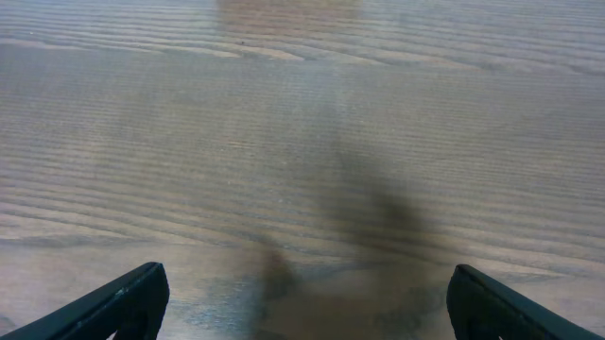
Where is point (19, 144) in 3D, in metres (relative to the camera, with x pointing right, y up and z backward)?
(-0.223, 0.020, -0.238)

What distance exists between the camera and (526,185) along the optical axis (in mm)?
212

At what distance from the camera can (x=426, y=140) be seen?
23.4 centimetres

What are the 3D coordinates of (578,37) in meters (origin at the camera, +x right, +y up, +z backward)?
(0.265, 0.129, -0.295)

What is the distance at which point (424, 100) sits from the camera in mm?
255

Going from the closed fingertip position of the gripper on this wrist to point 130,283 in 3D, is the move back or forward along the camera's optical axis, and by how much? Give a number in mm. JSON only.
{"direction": "back", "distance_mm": 18}

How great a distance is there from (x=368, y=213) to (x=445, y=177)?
64 millimetres

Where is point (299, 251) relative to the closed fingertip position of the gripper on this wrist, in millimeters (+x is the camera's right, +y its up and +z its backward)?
(-3, -17, -95)

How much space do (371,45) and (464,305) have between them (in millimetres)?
261

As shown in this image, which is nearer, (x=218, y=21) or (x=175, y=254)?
(x=175, y=254)

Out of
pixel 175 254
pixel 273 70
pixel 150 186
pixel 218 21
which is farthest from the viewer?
pixel 218 21

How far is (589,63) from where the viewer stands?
276 mm

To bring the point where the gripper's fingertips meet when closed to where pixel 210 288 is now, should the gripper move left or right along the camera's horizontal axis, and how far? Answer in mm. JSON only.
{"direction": "left", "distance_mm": 55}

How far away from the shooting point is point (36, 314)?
17.4 centimetres

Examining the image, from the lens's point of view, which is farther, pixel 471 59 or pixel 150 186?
pixel 471 59

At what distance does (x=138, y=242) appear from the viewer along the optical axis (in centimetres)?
19.5

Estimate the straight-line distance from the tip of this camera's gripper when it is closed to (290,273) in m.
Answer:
0.093

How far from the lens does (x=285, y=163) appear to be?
0.225m

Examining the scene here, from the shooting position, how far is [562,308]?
17.1cm

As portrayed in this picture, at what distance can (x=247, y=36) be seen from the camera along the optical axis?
0.304m

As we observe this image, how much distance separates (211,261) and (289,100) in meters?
0.141

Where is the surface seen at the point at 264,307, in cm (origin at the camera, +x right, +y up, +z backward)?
(-2.3, -7.8, -17.4)

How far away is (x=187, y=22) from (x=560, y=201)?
0.361 meters

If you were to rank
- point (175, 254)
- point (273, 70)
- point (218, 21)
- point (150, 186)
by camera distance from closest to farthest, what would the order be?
point (175, 254) < point (150, 186) < point (273, 70) < point (218, 21)

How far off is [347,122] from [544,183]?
0.479 feet

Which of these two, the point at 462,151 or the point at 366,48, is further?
the point at 366,48
